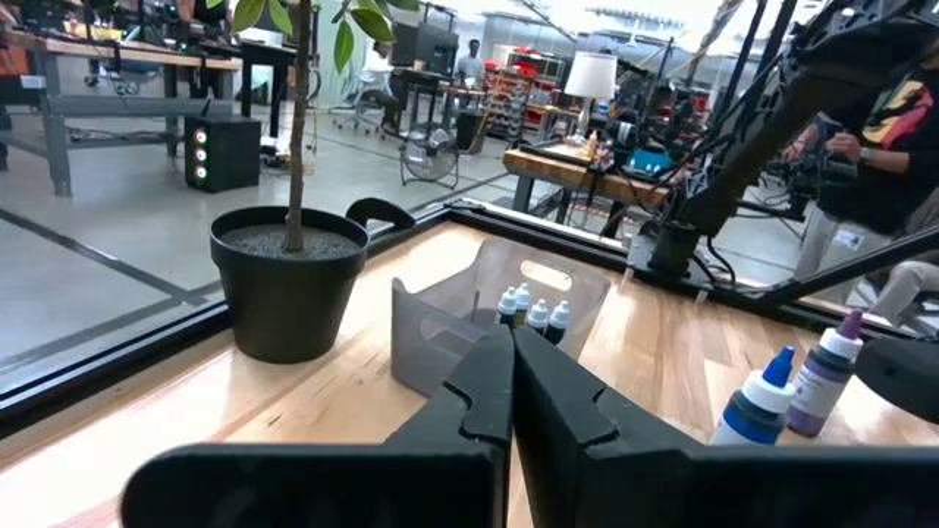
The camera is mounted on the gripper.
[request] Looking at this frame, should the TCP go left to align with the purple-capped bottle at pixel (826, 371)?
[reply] Nope.
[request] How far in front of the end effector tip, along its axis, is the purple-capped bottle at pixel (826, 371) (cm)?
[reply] 25.8 centimetres.
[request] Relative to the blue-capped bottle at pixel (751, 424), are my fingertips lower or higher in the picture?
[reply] In the picture, the fingertips appear higher than the blue-capped bottle at pixel (751, 424).
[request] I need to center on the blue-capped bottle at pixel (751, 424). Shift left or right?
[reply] Confirmed: right.
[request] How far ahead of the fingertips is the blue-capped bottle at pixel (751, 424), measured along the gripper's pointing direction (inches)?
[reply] Close to 6.2 inches.
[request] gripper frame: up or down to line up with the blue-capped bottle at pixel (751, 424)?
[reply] In the gripper frame, pointing straight at the blue-capped bottle at pixel (751, 424) requires the gripper to move down.
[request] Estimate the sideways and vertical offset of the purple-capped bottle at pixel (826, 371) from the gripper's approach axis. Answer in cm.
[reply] Move 29.5 centimetres to the right and 16.7 centimetres down.
